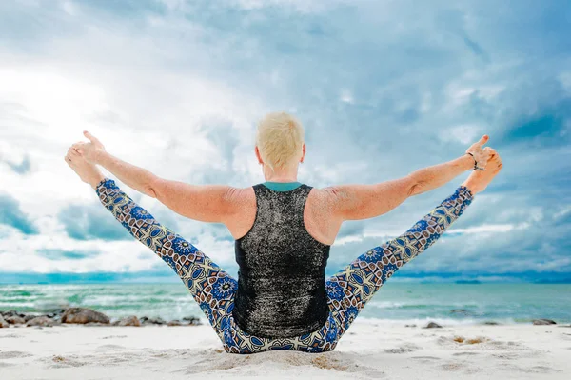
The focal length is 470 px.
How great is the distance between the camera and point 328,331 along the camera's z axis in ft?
10.2

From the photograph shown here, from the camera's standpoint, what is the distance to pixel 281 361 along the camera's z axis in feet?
8.83

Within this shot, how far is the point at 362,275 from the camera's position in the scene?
3.32 metres

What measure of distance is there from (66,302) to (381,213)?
2038 centimetres

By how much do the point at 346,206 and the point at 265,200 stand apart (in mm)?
527

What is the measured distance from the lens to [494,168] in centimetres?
386

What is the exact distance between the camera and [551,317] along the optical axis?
1230 centimetres

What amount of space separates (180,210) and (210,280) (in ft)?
1.86

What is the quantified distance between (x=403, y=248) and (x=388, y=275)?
0.74ft

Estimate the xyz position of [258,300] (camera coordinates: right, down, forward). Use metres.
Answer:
(-0.17, 0.69, 2.92)

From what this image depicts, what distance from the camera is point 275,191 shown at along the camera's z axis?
2.91 metres

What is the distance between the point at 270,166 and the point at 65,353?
2533 mm

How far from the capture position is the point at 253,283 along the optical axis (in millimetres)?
2918

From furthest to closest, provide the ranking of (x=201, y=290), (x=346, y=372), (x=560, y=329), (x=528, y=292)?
(x=528, y=292), (x=560, y=329), (x=201, y=290), (x=346, y=372)

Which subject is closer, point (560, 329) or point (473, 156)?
point (473, 156)

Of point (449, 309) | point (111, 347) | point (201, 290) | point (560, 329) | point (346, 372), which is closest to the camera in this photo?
point (346, 372)

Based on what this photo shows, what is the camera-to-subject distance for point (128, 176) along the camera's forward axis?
3.27 metres

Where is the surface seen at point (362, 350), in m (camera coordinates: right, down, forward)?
(0.68, 1.42, 4.18)

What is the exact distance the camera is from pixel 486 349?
3912 mm

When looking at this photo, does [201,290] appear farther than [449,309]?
No

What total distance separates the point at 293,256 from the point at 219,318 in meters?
0.74

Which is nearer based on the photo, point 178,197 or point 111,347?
point 178,197

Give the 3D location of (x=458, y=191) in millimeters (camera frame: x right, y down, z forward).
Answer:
(1375, 15, 3734)
